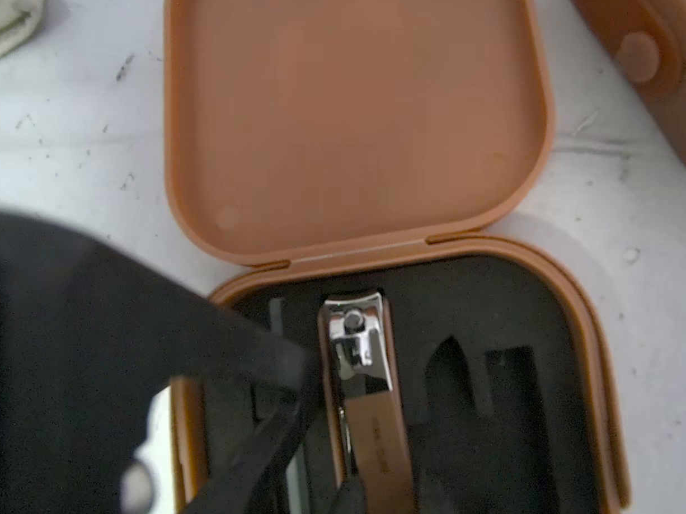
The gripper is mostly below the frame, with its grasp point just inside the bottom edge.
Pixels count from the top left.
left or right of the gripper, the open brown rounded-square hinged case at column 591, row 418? Looks like right.
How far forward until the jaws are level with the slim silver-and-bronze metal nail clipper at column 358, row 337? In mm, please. Looks like 15mm.
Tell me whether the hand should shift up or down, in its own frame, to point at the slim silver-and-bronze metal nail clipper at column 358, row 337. Move up.
